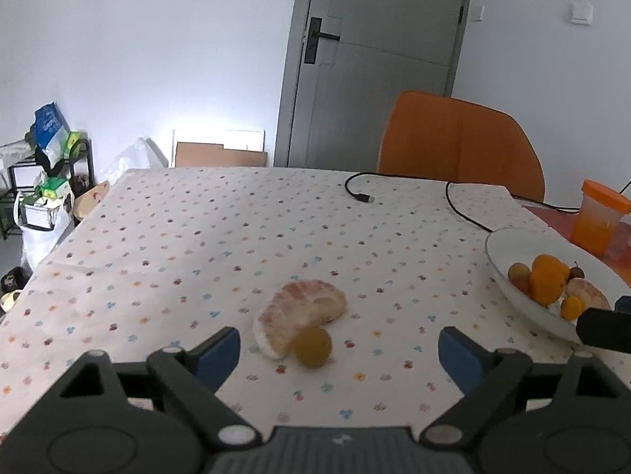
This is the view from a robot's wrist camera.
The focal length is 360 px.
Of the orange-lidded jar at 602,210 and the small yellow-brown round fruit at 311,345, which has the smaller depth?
The small yellow-brown round fruit.
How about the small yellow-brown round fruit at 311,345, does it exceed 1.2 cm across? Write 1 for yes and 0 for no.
1
